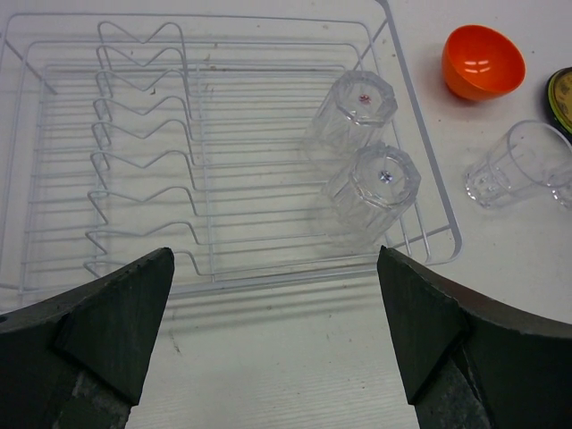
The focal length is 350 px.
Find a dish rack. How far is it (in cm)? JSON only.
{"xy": [154, 130], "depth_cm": 40.6}
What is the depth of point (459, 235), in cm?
42.4
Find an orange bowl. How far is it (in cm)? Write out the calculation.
Position in the image: (483, 66)
Edges: (441, 63), (524, 63)
Size in the image = 524 − 441 = 83 px
Physical size ≈ 11.5 cm
Distance = focal length × physical size / size in the image = 350 × 11.5 / 83 = 48.5 cm
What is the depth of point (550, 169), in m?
0.415
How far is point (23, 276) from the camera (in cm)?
33.7
